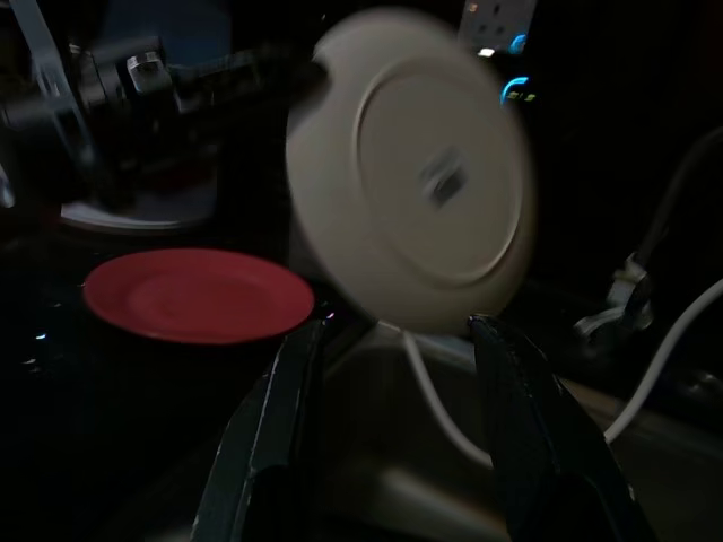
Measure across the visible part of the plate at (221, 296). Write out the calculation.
Real span ≈ 21.5 cm
Edges: (84, 296), (312, 296)
Apparent span = 312 − 84 = 228 px
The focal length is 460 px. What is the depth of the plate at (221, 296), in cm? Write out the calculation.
Distance = focal length × real span ÷ apparent span = 460 × 21.5 ÷ 228 = 43.4 cm
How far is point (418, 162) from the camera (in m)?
0.25
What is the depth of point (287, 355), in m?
0.09
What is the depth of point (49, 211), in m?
0.19
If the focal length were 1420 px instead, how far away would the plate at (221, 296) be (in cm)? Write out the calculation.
Distance = focal length × real span ÷ apparent span = 1420 × 21.5 ÷ 228 = 133.9 cm
